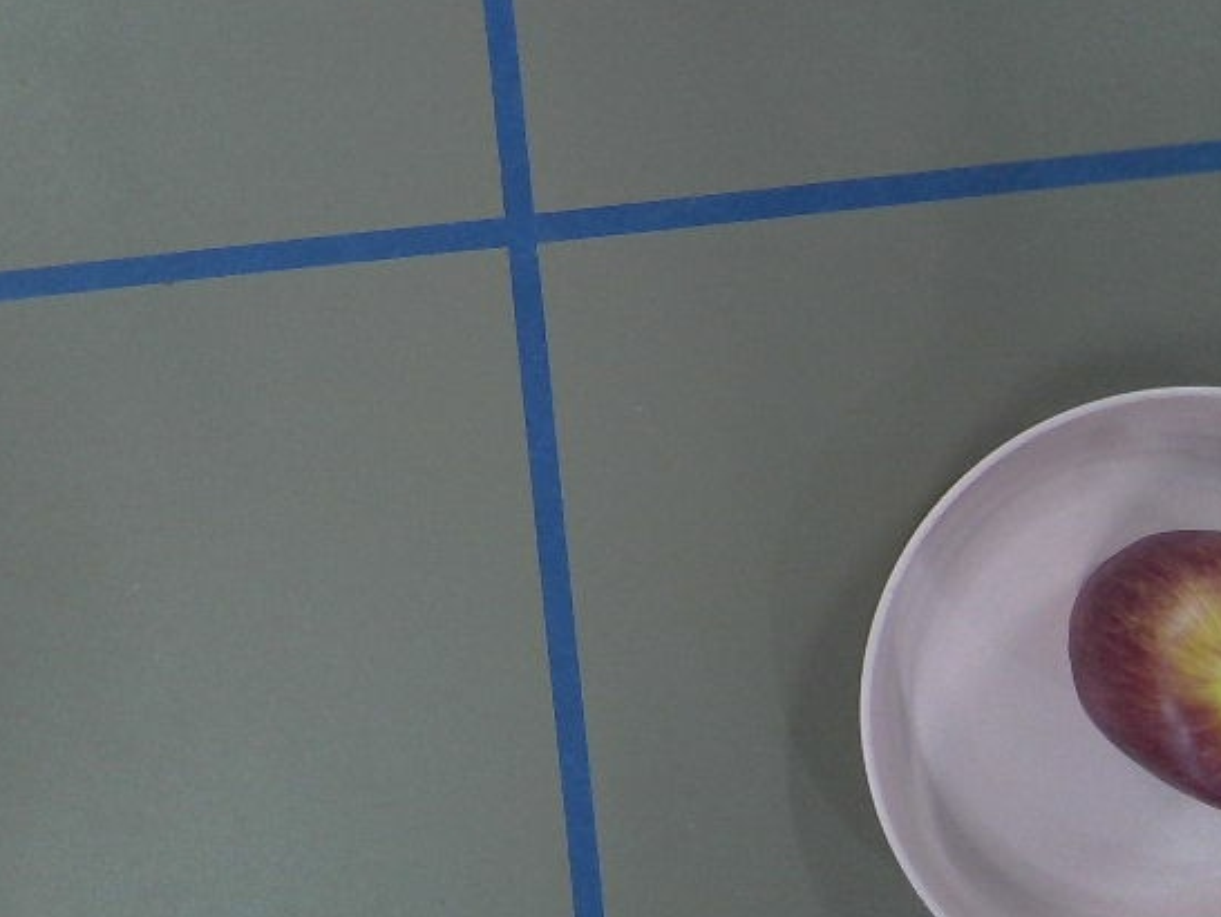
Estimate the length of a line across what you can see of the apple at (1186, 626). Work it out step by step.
Physical size ≈ 7.2 cm
Edge pixels: (1186, 531), (1186, 792)
Size in the image = 792 - 531 = 261 px
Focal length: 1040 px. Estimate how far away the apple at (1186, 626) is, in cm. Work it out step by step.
Distance from the camera = focal length · physical size / size in the image = 1040 · 7.2 / 261 = 28.7 cm
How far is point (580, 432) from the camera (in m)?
0.354
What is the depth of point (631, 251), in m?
0.351
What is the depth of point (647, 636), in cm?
35.4
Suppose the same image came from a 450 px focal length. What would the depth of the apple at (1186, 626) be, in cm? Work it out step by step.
Distance from the camera = focal length · physical size / size in the image = 450 · 7.2 / 261 = 12.4 cm
